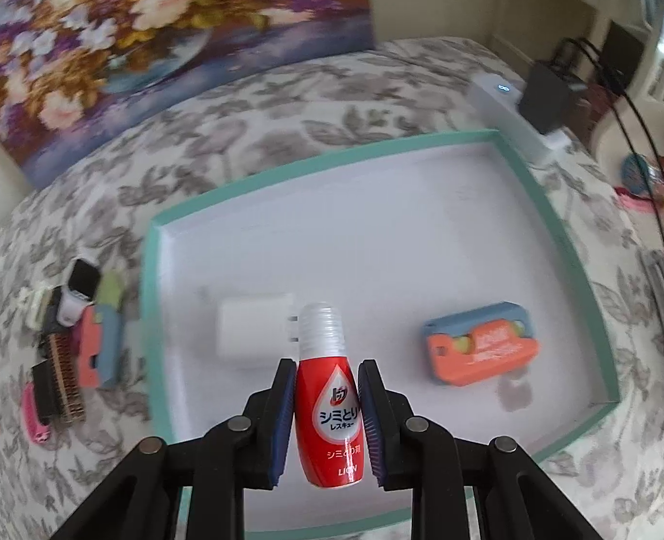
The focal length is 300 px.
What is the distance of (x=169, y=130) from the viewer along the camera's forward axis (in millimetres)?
293

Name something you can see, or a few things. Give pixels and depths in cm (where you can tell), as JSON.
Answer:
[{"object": "white charger", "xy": [253, 331], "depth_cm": 15.8}, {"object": "flower painting", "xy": [125, 35]}, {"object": "orange-and-blue case", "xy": [483, 345], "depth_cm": 14.8}, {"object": "clear cap", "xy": [323, 332]}, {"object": "brush", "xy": [64, 379]}, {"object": "tray", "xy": [149, 316], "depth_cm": 17.2}]

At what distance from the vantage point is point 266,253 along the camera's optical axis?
0.208m

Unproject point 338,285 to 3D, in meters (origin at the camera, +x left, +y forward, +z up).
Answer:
(-0.004, 0.194, -0.010)

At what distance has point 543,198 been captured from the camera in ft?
0.584

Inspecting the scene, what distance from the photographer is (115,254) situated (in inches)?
9.04

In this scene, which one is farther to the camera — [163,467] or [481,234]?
[481,234]

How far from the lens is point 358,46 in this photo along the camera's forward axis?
31.2cm

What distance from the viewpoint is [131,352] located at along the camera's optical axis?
7.53 inches

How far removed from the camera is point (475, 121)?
248 mm

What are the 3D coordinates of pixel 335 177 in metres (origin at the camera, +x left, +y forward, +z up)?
(-0.003, 0.219, 0.071)

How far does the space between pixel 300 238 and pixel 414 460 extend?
0.167m

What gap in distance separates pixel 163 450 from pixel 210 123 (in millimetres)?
320

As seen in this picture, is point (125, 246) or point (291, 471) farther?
point (125, 246)

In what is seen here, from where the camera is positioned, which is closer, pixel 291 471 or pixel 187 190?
pixel 291 471

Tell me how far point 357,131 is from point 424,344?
19.1cm

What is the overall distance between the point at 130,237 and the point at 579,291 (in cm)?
37.7

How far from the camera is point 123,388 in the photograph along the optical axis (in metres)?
0.180
